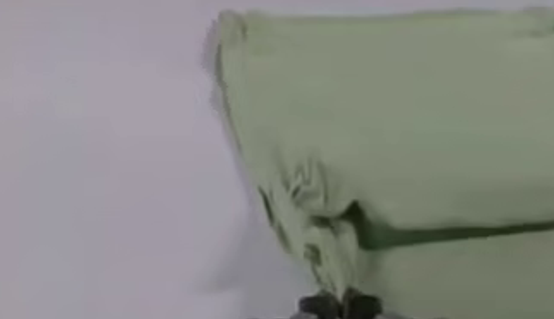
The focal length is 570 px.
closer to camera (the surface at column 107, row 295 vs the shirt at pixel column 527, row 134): the surface at column 107, row 295
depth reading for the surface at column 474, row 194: 12 inches
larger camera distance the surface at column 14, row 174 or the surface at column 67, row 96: the surface at column 67, row 96
